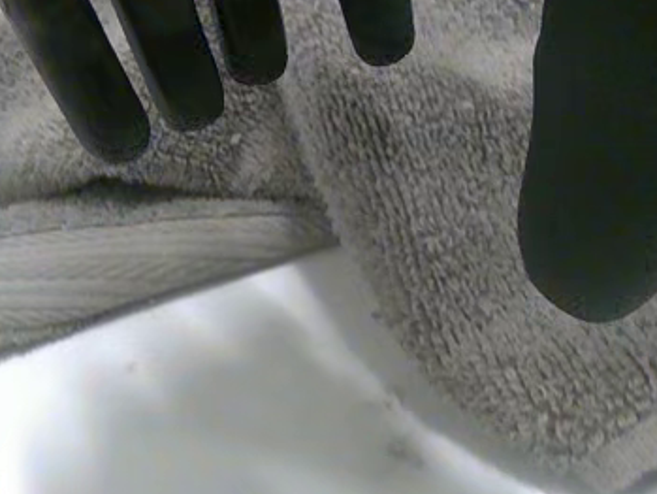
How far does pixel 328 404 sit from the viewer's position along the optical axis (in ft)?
0.91

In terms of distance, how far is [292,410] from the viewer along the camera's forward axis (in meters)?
0.28

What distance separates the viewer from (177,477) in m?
0.26

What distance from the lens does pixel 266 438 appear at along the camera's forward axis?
27.0cm

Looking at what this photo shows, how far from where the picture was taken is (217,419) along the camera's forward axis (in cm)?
28.0

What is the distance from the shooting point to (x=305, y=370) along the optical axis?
0.958 feet

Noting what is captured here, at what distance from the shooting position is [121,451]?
0.905 ft
